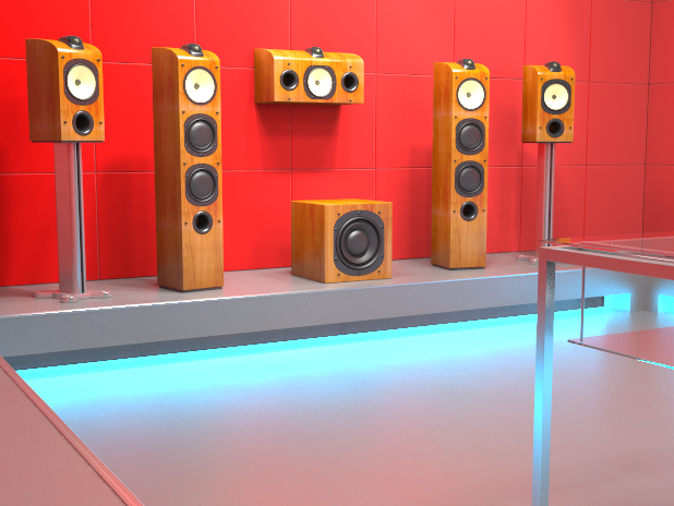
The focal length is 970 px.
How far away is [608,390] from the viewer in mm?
3464

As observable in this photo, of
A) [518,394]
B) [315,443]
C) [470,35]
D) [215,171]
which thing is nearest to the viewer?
[315,443]

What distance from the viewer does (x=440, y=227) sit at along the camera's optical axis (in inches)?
195

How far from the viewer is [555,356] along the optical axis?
404cm

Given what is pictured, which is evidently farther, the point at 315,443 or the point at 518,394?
the point at 518,394

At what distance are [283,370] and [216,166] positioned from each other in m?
0.97

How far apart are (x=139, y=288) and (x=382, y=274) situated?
3.68 feet

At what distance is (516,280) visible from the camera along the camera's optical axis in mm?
4714

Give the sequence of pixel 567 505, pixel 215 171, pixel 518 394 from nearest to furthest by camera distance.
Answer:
1. pixel 567 505
2. pixel 518 394
3. pixel 215 171

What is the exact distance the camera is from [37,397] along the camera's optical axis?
2.41 m

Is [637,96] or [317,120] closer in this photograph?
[317,120]

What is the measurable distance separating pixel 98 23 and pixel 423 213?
2.00m

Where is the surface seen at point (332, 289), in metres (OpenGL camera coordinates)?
(-0.02, -0.16, -4.22)

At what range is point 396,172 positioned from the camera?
5.25m

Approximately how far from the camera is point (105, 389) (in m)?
3.49

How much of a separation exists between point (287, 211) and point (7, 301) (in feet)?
5.11

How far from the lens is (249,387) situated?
3517 millimetres

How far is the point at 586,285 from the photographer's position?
4937 millimetres

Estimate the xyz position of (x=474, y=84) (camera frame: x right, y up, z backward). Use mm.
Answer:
(683, 833, -4803)

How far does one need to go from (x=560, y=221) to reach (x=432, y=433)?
10.4ft

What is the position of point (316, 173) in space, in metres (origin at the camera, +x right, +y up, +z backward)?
(-0.10, 0.41, -5.02)

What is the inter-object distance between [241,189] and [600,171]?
7.85 feet

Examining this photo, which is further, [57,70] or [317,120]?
[317,120]
